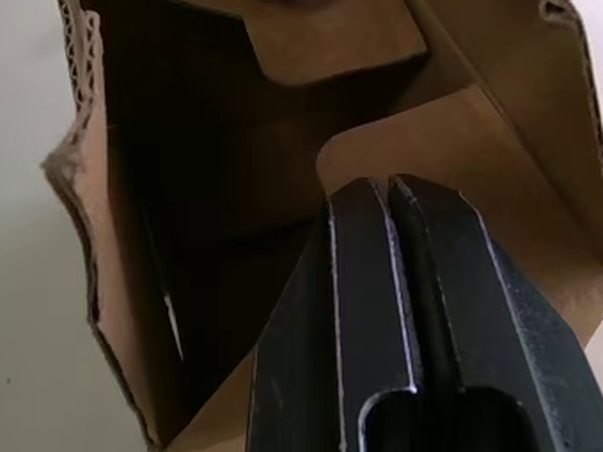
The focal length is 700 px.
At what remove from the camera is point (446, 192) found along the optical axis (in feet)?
0.31

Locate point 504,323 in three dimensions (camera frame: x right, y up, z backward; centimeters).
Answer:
(1.9, -0.9, -6.4)

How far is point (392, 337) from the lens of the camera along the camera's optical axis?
0.06 meters

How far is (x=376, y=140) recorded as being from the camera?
0.12 meters

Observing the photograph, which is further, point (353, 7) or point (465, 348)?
point (353, 7)

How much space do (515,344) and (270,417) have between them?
0.02 meters

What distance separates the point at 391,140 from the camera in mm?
114

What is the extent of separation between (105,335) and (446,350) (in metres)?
0.04

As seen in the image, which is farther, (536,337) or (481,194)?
(481,194)

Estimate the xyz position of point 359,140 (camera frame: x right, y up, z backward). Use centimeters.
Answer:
(1.0, 1.4, -11.5)

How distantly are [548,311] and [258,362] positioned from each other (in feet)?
0.09

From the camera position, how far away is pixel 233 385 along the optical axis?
0.283 ft

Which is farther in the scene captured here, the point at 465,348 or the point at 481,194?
the point at 481,194

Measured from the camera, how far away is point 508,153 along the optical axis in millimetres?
110

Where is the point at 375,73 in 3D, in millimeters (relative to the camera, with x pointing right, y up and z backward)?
(16, 33, -147)

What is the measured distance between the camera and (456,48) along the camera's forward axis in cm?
12.4

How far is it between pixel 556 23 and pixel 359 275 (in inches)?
1.62

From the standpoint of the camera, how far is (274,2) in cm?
13.4

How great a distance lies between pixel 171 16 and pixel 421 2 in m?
0.05

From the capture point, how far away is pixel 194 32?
0.15m
